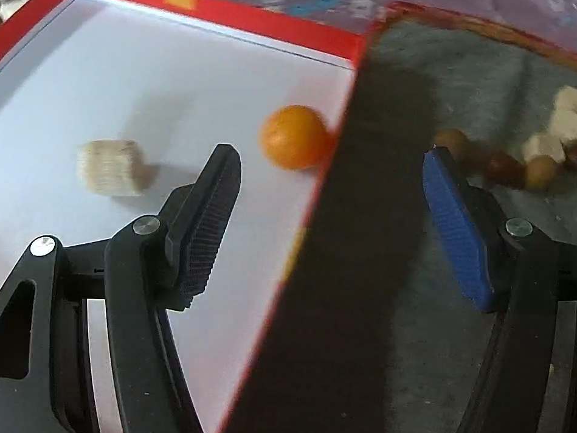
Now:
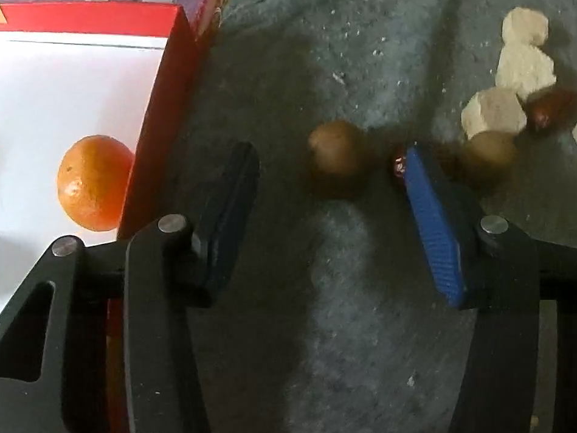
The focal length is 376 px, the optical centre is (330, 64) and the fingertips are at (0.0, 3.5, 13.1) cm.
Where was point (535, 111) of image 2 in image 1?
[570, 152]
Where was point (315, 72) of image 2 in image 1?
[436, 102]
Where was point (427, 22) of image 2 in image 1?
[508, 85]
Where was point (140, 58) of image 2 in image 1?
[321, 68]
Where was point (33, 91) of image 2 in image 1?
[216, 69]
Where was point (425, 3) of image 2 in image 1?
[509, 73]
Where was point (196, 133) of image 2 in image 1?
[358, 124]
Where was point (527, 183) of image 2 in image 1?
[559, 198]
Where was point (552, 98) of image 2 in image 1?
out of view
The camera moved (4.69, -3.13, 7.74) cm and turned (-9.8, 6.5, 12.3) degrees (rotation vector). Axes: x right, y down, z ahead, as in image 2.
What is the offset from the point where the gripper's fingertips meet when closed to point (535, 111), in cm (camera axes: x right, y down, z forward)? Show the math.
In image 1: (570, 152)
Lens distortion: noticeable, but triangulation still works here
With the camera's turn undone = (570, 152) rotated by (9.8, -6.5, -12.3) degrees = (517, 39)
Disparity in y = 39 − 111 = -72 px
Pixels from centre = 39 − 64 = -25 px
Depth = (focal length × move down − pixels from centre × move ahead) / disparity = (376 × (-3.13) − (-25) × 7.74) / (-72) = (-1176.88 − (-193.5)) / (-72) = -983.38 / (-72) = 13.7 cm
Right of the camera ≈ 8.4 cm
Down from the camera ≈ 1.9 cm
From the fingertips = (right, down, depth) − fingertips = (8.4, 1.9, 13.7) − (0.0, 3.5, 13.1) = (8.4, -1.6, 0.6) cm
If I closed now, would that point be between the fingertips? no
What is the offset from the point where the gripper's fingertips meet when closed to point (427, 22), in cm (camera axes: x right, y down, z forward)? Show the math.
In image 1: (508, 85)
Lens distortion: noticeable, but triangulation still works here
With the camera's turn undone = (508, 85) rotated by (9.8, -6.5, -12.3) degrees = (454, -11)
Disparity in y = -11 − 22 = -33 px
Pixels from centre = -11 − 64 = -75 px
Depth = (focal length × move down − pixels from centre × move ahead) / disparity = (376 × (-3.13) − (-75) × 7.74) / (-33) = (-1176.88 − (-580.5)) / (-33) = -596.38 / (-33) = 18.1 cm
Right of the camera = (x − centre x) × depth / focal length = (427 − 330) × 18.1 / 376 = 4.7 cm
Down from the camera = (y − centre y) × depth / focal length = (22 − 64) × 18.1 / 376 = -2.0 cm
From the fingertips = (right, down, depth) − fingertips = (4.7, -2.0, 18.1) − (0.0, 3.5, 13.1) = (4.7, -5.5, 5.0) cm
If I closed now, would that point be between the fingertips? no
